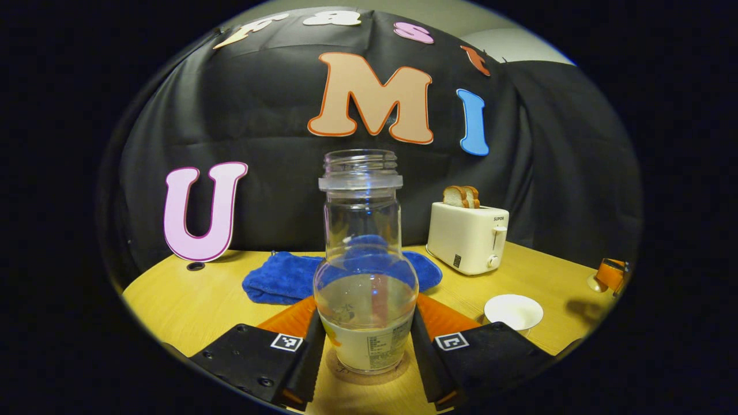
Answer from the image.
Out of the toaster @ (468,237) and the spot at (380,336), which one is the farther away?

My answer is the toaster @ (468,237).

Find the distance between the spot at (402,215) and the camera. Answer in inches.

21 inches from the camera.

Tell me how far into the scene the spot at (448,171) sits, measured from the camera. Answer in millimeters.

That's 543 millimeters.

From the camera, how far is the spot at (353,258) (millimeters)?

Looks like 85 millimeters.

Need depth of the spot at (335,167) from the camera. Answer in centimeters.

8 centimeters, roughly.

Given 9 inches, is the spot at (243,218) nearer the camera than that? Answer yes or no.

No.

